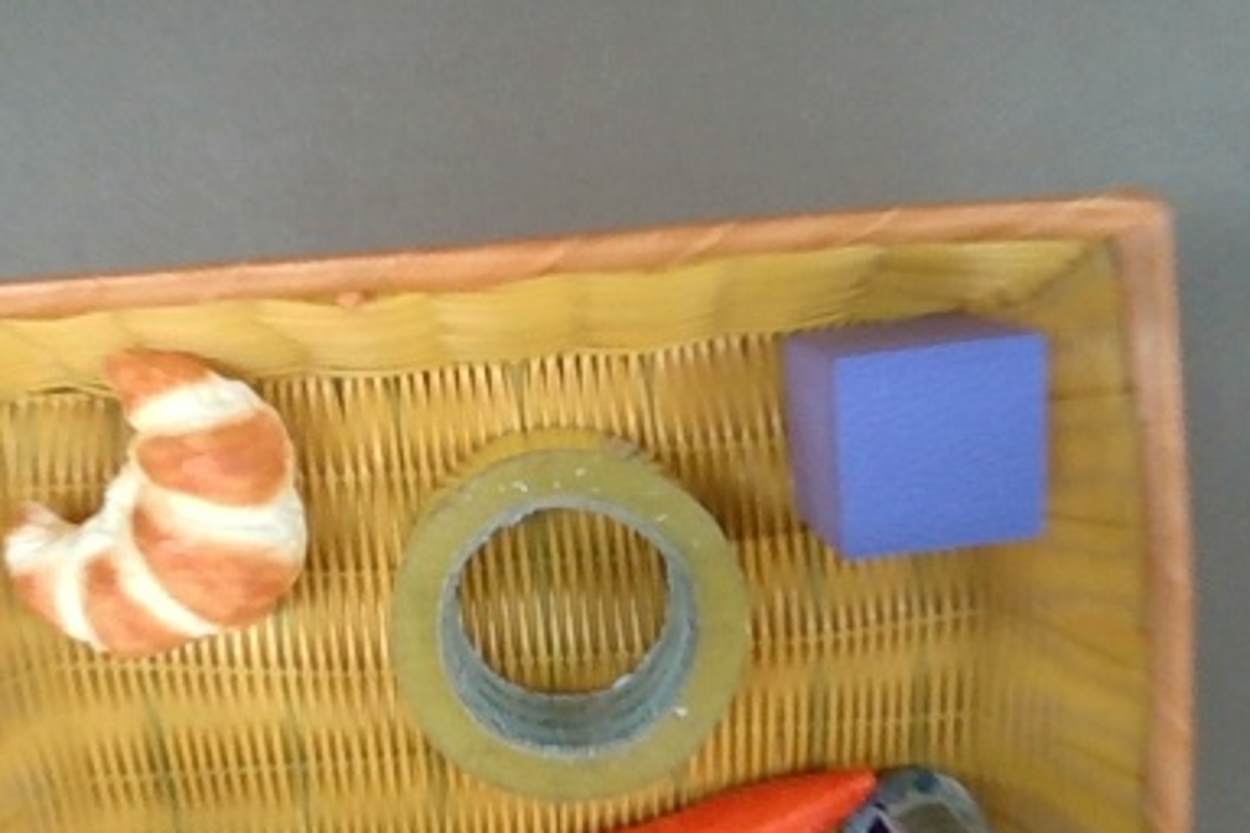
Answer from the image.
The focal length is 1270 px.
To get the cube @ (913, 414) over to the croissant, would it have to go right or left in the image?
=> left
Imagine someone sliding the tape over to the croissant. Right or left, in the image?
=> left
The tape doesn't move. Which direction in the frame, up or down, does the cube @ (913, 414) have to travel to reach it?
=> down
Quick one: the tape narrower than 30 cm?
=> yes
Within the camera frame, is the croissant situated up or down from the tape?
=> up
